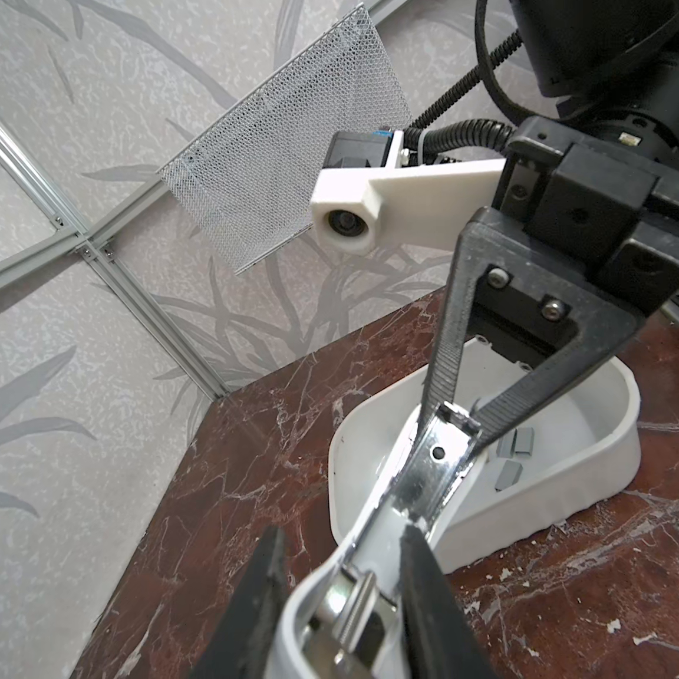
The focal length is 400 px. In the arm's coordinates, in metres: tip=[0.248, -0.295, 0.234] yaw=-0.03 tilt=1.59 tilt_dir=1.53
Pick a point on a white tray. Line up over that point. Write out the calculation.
White tray: at (577, 477)
Where the gripper would land: (391, 605)
Error right in the image ≈ 0.067 m
Error up in the image ≈ 0.129 m
Image right, in the arm's axes = (cos(yaw), sin(yaw)) = (cos(-0.03), sin(-0.03)) = (1.000, -0.030)
Image up, in the arm's axes = (-sin(yaw), cos(yaw)) = (0.030, 1.000)
Move = error right × image right + error up × image up = 0.067 × (1.000, -0.030) + 0.129 × (0.030, 1.000) = (0.071, 0.127) m
New position = tip + move = (0.248, -0.295) + (0.071, 0.127) = (0.319, -0.168) m
Length of the move = √(0.071² + 0.127²) = 0.145 m
Already lined up (within 0.02 m)? 0.145 ≥ 0.02, so no
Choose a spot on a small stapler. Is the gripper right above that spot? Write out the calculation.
Small stapler: at (430, 480)
Where the gripper would land: (391, 605)
Error right in the image ≈ 0.019 m
Error up in the image ≈ 0.028 m
Image right, in the arm's axes = (cos(yaw), sin(yaw)) = (cos(-0.03), sin(-0.03)) = (1.000, -0.030)
Image up, in the arm's axes = (-sin(yaw), cos(yaw)) = (0.030, 1.000)
Move = error right × image right + error up × image up = 0.019 × (1.000, -0.030) + 0.028 × (0.030, 1.000) = (0.020, 0.027) m
New position = tip + move = (0.248, -0.295) + (0.020, 0.027) = (0.268, -0.268) m
Length of the move = √(0.020² + 0.027²) = 0.034 m
Lined up (within 0.02 m)? 0.034 ≥ 0.02, so no
